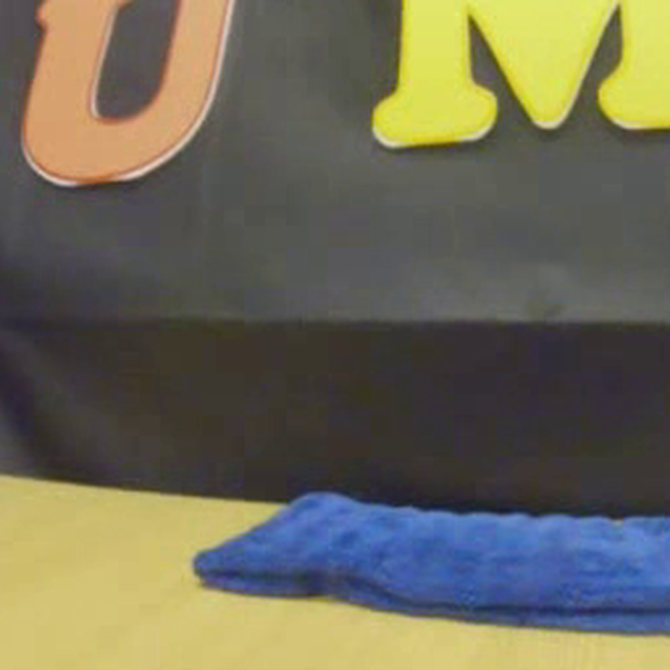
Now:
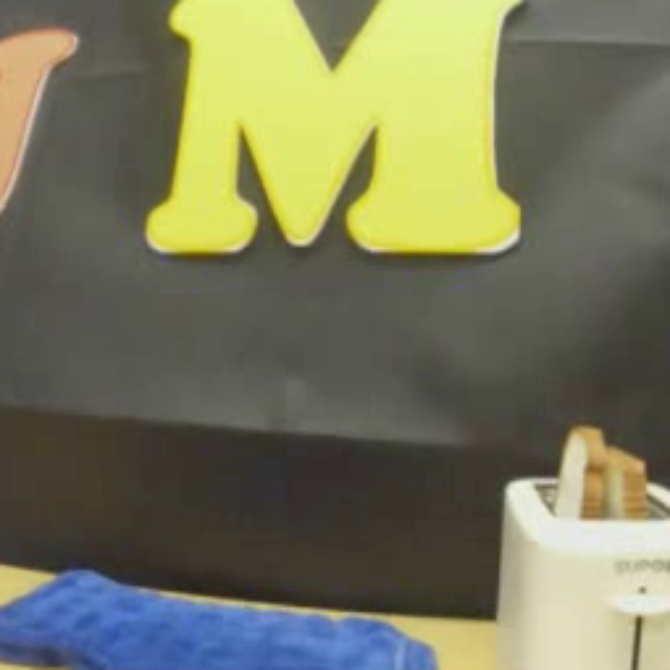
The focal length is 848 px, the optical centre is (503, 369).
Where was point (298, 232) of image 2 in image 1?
[545, 114]
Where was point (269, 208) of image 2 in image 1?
[510, 92]
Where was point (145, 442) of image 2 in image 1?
[391, 348]
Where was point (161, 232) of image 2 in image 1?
[390, 125]
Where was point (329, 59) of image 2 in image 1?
out of view
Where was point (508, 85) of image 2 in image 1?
out of view
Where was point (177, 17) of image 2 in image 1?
out of view
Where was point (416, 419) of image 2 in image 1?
out of view
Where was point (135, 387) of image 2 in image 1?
[376, 289]
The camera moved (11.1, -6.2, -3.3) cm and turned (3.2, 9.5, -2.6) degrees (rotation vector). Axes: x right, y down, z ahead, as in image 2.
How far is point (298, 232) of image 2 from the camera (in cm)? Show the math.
Same point in image 1: (545, 114)
Lens distortion: too large to triangulate
Estimated depth ≈ 70.0 cm
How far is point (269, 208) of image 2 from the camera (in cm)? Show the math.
Same point in image 1: (510, 92)
Lens distortion: too large to triangulate
Estimated depth ≈ 70.7 cm
